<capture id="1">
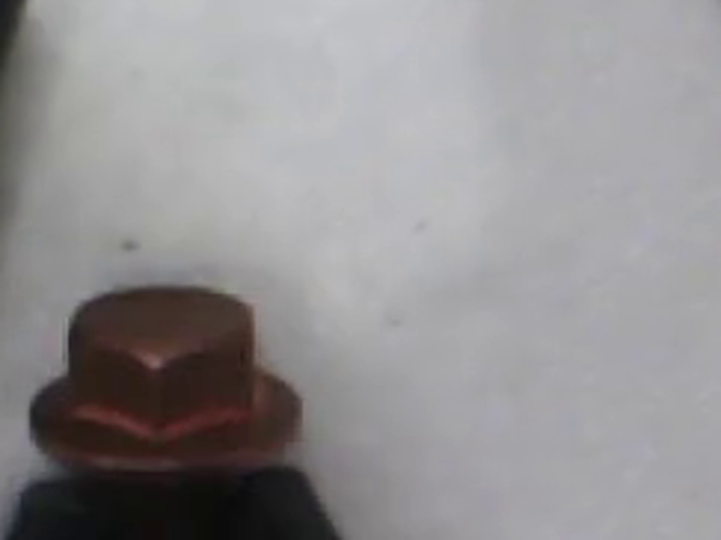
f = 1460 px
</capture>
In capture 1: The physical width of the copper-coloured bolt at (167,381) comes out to 17mm.
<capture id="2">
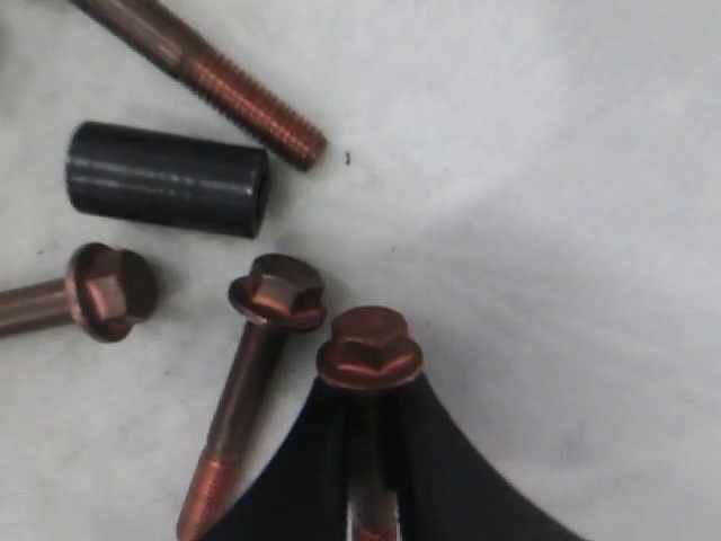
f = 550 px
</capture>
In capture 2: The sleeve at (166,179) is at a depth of 98mm.
